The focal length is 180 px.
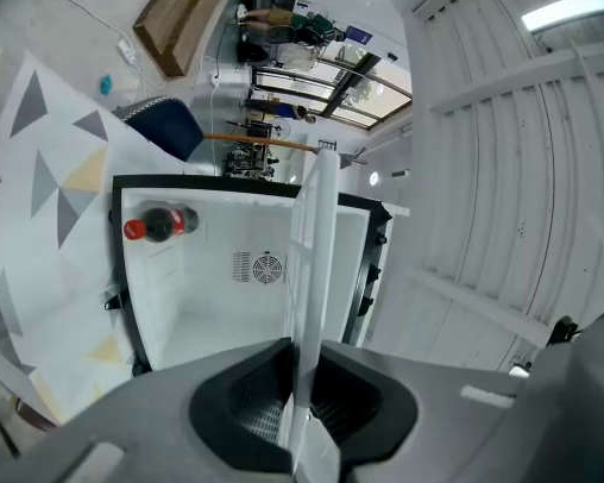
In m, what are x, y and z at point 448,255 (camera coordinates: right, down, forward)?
(1.526, 0.123, 1.570)

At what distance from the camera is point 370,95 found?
389.4cm

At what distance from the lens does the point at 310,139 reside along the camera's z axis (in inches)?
236.08

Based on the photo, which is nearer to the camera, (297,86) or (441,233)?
(441,233)

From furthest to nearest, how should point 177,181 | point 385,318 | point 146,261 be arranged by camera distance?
point 385,318, point 146,261, point 177,181

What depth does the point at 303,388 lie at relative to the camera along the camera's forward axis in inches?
3.22

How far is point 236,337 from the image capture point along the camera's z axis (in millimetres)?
434

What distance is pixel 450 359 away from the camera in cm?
130.4

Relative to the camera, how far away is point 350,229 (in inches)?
13.63

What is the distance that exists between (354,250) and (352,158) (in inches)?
39.40

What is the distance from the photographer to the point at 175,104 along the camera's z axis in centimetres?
35.5

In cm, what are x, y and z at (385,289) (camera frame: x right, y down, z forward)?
(107.3, 60.6, 212.5)

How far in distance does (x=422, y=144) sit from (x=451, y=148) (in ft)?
1.061

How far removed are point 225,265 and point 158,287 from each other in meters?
0.185

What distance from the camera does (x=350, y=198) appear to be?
29.7 centimetres

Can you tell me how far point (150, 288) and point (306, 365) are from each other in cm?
38.4

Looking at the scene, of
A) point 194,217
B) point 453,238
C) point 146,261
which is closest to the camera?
point 146,261

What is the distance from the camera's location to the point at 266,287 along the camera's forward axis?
0.515 metres

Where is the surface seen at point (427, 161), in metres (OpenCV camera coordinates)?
(1.420, -0.926, 1.729)

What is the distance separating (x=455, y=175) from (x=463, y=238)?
666 mm

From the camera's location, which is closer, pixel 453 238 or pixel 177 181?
pixel 177 181

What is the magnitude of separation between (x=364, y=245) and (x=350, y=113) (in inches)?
245.99

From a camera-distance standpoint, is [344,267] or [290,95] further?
[290,95]
